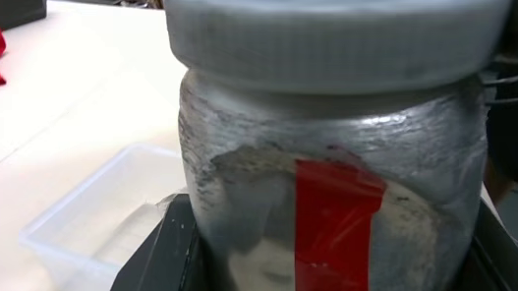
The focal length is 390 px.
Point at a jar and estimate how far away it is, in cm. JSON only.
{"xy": [334, 245], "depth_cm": 5.8}
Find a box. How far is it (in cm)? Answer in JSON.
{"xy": [88, 235], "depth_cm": 25.4}
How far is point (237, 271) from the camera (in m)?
0.066
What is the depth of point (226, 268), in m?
0.068
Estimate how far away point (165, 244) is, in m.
0.068
